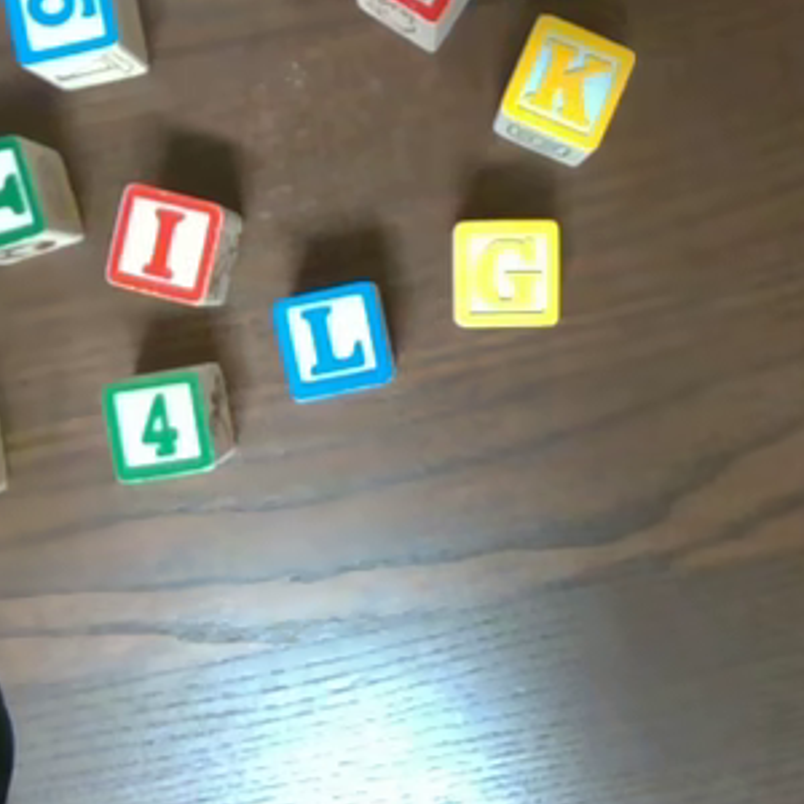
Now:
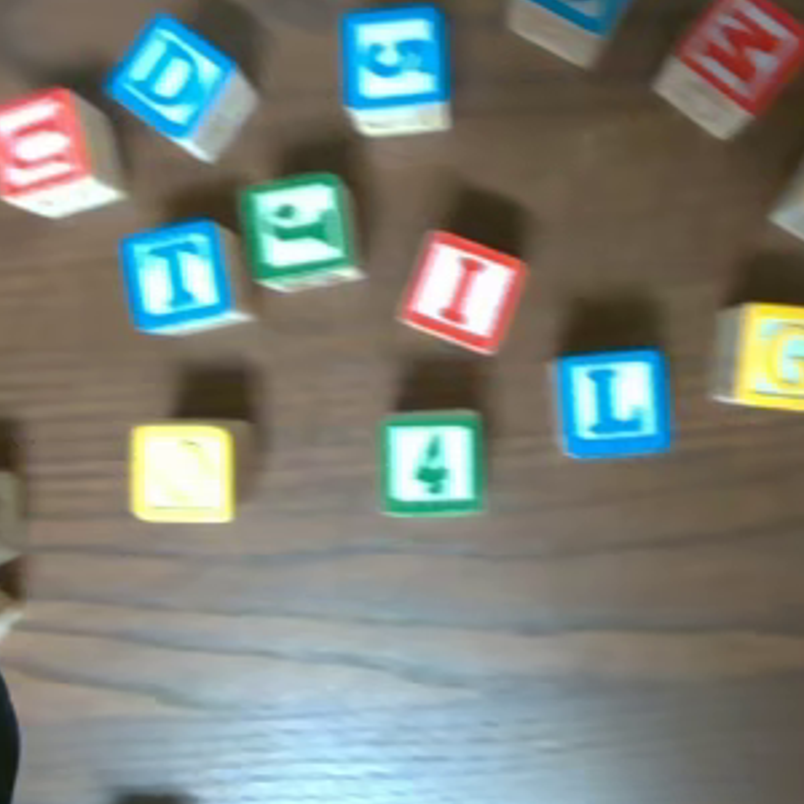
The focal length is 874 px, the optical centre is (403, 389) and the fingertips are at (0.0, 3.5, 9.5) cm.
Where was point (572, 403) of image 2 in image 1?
[291, 346]
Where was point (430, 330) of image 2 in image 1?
[138, 289]
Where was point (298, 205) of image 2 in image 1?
out of view
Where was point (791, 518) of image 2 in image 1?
[548, 433]
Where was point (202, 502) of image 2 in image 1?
out of view
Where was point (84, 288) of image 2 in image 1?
out of view
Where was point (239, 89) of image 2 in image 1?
out of view
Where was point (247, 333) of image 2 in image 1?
out of view
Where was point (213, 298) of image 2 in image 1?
out of view
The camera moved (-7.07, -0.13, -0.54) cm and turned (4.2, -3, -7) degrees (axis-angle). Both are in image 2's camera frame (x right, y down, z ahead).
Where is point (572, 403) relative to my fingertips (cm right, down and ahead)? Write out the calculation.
Match in image 1: (291, 346)
Lens distortion: small
Corrected for the turn = (291, 346) rotated by (-4.2, 3, 7) degrees = (339, 400)
Disparity in x = 339 - 572 = -233 px
Pixels from centre = 339 - 403 = -64 px
Depth = (focal length * move right - pixels from centre * move ahead) / disparity = (874 * (-7.07) - (-64) * (-0.54)) / (-233) = (-6179.18 - 34.56) / (-233) = -6213.74 / (-233) = 26.7 cm
Right of the camera = (x - centre x) * depth / focal length = (572 - 403) * 26.7 / 874 = 5.2 cm
Down from the camera = (y - centre y) * depth / focal length = (403 - 389) * 26.7 / 874 = 0.4 cm
Offset = (right, down, depth) - fingertips = (5.2, 0.4, 26.7) - (0.0, 3.5, 9.5) = (5.2, -3.1, 17.2) cm
Would the fingertips close on that exact spot? no
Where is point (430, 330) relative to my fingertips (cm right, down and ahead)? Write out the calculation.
Match in image 1: (138, 289)
Lens distortion: small
Corrected for the turn = (138, 289) rotated by (-4.2, 3, 7) degrees = (199, 326)
Disparity in x = 199 - 430 = -231 px
Pixels from centre = 199 - 403 = -204 px
Depth = (focal length * move right - pixels from centre * move ahead) / disparity = (874 * (-7.07) - (-204) * (-0.54)) / (-231) = (-6179.18 - 110.16) / (-231) = -6289.34 / (-231) = 27.2 cm
Right of the camera = (x - centre x) * depth / focal length = (430 - 403) * 27.2 / 874 = 0.8 cm
Down from the camera = (y - centre y) * depth / focal length = (330 - 389) * 27.2 / 874 = -1.8 cm
Offset = (right, down, depth) - fingertips = (0.8, -1.8, 27.2) - (0.0, 3.5, 9.5) = (0.8, -5.3, 17.7) cm
Would the fingertips close on that exact spot? no
